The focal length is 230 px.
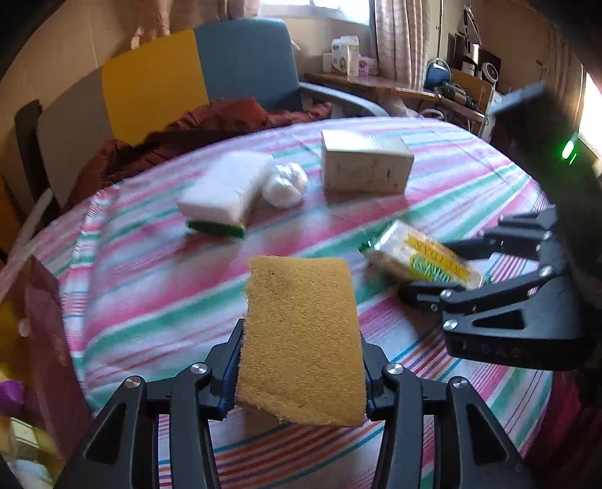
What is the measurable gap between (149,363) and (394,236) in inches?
7.89

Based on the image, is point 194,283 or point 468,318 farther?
point 194,283

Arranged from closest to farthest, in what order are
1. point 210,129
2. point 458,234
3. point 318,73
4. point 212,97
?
point 458,234 < point 210,129 < point 212,97 < point 318,73

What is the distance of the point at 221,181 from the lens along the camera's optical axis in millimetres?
189

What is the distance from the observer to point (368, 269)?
0.563 ft

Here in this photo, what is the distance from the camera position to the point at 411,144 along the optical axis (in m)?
0.332

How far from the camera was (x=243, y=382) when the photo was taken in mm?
72

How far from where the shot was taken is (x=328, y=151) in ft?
0.666

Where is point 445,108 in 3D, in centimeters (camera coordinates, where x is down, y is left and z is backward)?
(-108.9, -105.2, -109.7)

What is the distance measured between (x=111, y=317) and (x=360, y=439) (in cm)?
20.2

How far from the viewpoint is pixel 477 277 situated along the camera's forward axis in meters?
0.138

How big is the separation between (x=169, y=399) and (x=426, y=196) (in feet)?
0.958

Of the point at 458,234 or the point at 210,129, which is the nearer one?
the point at 458,234

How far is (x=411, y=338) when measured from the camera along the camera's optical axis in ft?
0.439

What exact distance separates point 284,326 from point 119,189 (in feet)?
1.228

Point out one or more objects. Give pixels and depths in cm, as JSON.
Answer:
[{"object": "yellow sponge", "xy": [297, 301], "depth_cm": 9.4}, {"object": "striped tablecloth", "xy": [150, 293], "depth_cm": 16.0}]

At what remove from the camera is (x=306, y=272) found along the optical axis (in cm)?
10.4

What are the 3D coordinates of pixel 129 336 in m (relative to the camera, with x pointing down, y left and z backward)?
(0.055, 0.125, -0.135)
